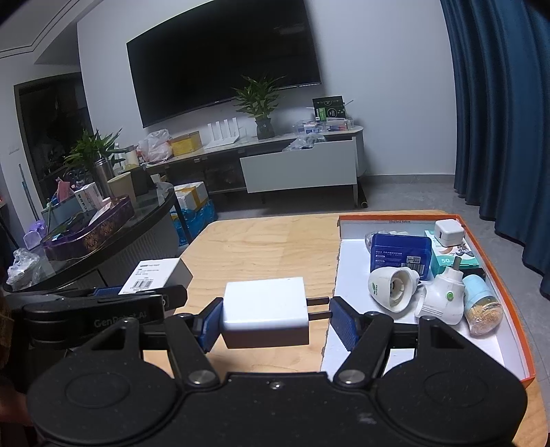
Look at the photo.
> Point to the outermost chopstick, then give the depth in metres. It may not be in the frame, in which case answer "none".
none
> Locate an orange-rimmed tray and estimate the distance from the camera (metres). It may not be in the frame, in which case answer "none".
(495, 285), 0.234 m
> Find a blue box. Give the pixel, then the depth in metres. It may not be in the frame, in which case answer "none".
(400, 253), 0.328 m
